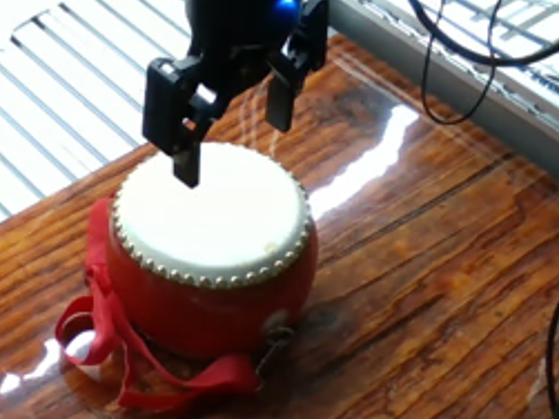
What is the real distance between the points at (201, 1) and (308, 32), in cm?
11.3
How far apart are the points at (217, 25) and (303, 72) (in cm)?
11.5
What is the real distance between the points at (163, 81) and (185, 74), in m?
0.015
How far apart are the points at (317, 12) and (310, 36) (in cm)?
2.2
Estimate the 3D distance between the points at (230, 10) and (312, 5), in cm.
9.7
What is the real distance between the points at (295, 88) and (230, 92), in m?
0.081
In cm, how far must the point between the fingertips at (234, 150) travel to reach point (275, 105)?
4.5
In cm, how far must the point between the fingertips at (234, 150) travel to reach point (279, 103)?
4.7
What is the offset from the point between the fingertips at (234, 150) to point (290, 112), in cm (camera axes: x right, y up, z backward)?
4.0, 2.7, 0.1
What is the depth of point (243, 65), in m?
0.655
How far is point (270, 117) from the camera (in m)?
0.760
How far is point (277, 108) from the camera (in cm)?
74.9
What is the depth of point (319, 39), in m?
0.706
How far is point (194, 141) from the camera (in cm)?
68.2
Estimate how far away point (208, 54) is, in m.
0.641
